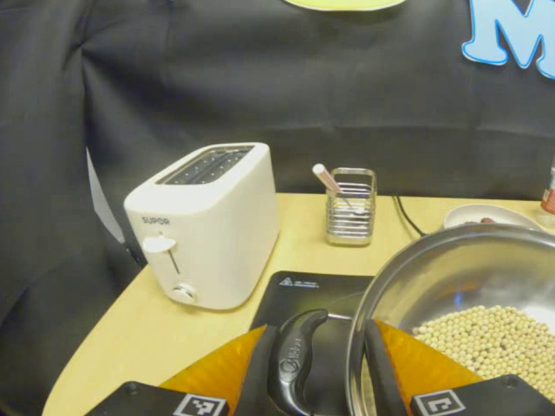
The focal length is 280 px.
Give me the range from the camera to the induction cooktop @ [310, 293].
Roughly 28.1 centimeters from the viewpoint.
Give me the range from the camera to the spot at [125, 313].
Roughly 31.8 centimeters from the viewpoint.
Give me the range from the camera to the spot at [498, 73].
Roughly 38.1 centimeters from the viewpoint.
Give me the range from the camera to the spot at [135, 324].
Roughly 30.1 centimeters from the viewpoint.
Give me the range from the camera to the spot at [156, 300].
Roughly 34.5 centimeters from the viewpoint.
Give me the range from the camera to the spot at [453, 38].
Roughly 37.6 centimeters from the viewpoint.
